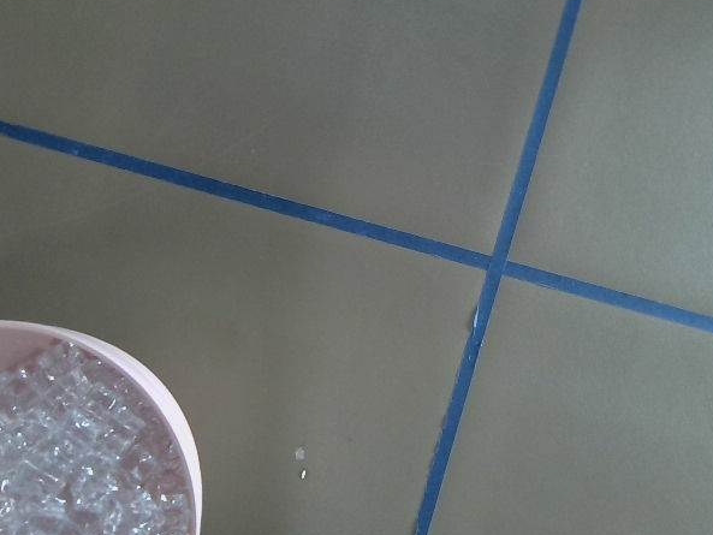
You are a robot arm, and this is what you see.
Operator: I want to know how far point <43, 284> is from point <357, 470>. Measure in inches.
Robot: 9.6 inches
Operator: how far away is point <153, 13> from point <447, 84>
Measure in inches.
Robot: 7.9 inches
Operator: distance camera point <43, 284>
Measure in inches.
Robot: 14.4 inches
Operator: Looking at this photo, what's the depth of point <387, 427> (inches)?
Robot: 14.9 inches
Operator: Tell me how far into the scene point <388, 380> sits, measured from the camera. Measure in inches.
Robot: 14.8 inches
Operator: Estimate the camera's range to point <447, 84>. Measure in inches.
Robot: 14.7 inches
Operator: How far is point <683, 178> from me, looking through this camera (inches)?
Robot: 15.0 inches
